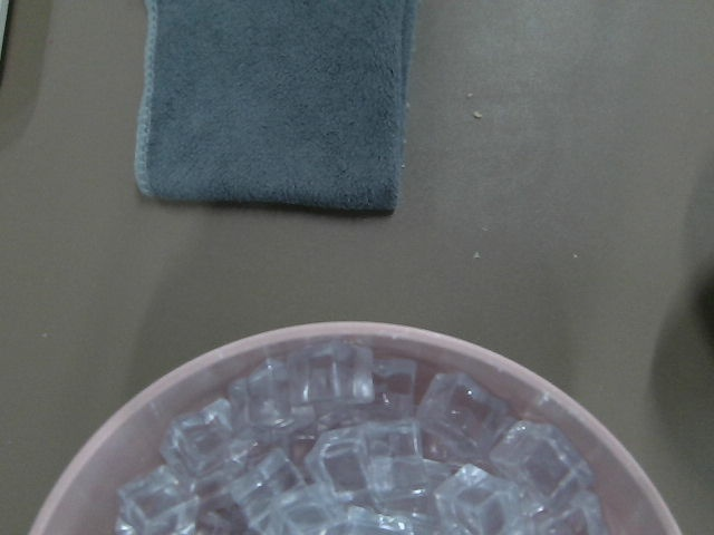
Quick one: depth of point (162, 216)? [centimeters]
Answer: 25.2 centimeters
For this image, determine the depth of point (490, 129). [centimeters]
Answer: 25.1 centimeters
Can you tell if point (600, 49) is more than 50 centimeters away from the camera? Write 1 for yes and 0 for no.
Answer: 0
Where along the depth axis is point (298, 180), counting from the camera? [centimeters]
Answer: 23.9 centimeters
